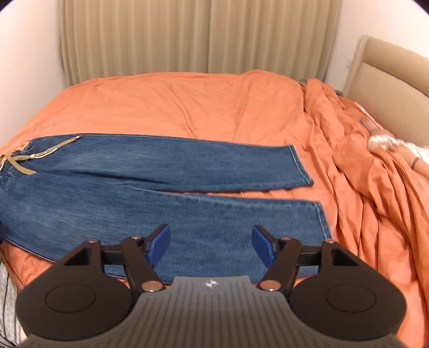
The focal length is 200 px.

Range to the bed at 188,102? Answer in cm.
~75.3cm.
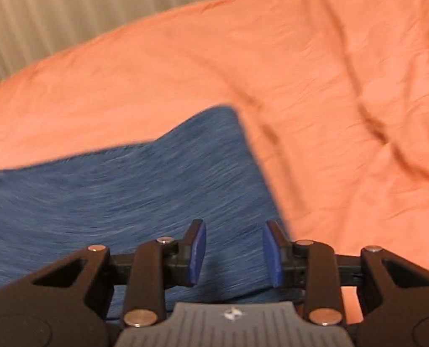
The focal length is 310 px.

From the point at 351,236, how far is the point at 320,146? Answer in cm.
~11.7cm.
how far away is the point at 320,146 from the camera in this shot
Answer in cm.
~29.3cm.
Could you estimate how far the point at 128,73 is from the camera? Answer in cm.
~58.3cm.
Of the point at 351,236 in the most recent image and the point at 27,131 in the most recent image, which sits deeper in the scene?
The point at 27,131 in the most recent image.
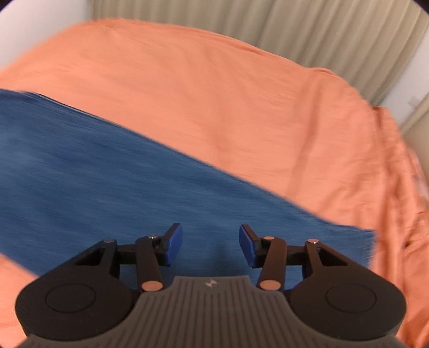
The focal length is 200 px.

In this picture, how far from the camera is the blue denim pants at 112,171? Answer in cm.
~23.6cm.
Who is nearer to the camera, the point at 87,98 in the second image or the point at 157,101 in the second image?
The point at 157,101 in the second image.
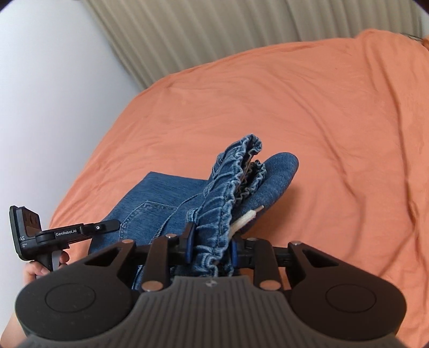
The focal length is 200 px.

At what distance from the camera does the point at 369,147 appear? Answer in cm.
~28.5cm.
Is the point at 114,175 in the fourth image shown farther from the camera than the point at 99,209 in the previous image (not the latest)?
Yes.
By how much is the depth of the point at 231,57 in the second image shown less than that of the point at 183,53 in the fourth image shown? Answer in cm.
70.3cm.
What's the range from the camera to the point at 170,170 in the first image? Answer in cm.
~46.7cm.
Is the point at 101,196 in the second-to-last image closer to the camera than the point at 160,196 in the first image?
Yes.
